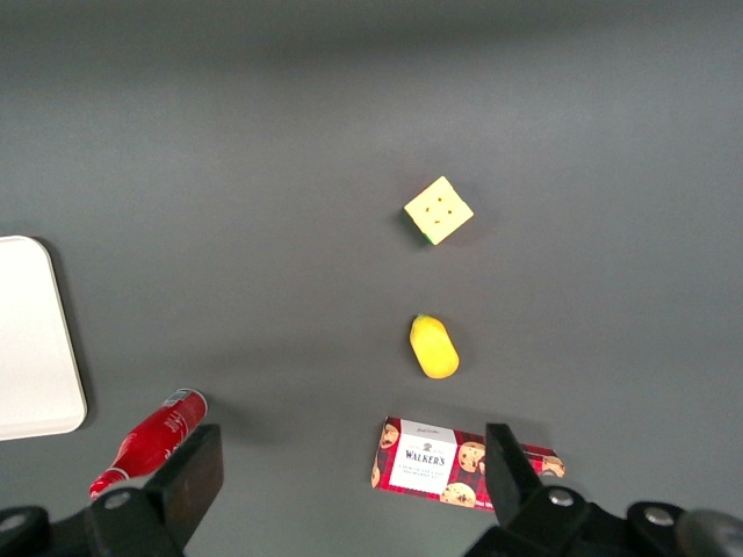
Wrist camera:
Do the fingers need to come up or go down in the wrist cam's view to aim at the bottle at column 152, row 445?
Down, toward the bottle at column 152, row 445.
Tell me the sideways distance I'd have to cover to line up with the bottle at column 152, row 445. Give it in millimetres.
Best guess: 238 mm left.
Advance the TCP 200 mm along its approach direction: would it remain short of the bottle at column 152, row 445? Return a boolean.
true
